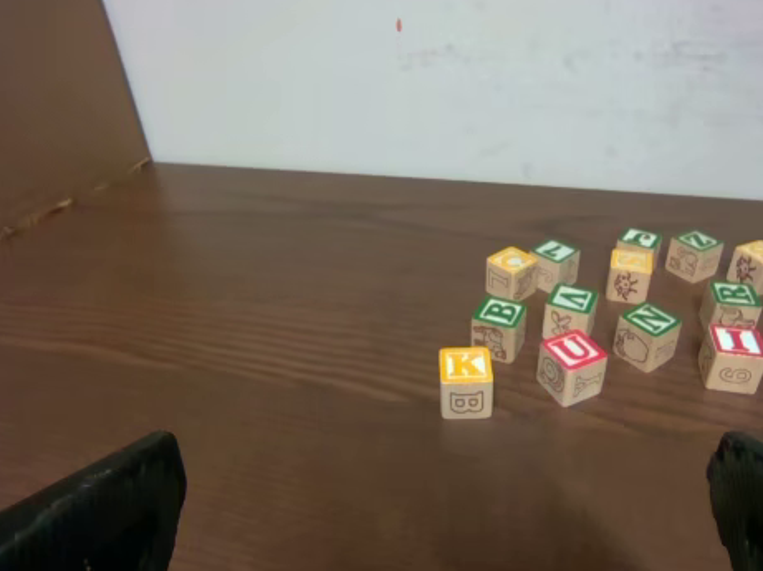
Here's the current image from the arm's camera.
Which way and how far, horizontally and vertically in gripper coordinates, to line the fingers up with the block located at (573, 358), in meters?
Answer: The in-plane displacement from the gripper axis to the block located at (573, 358) amounts to 0.077 meters right and 0.113 meters down.
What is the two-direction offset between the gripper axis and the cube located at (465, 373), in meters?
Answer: In the gripper's frame, pointing the fingers straight at the cube located at (465, 373) calls for a shift of 0.013 meters right and 0.115 meters down.
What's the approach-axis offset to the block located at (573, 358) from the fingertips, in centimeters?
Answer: About 19.4 centimeters.
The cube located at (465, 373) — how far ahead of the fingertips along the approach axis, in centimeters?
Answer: Looks like 18.2 centimeters.
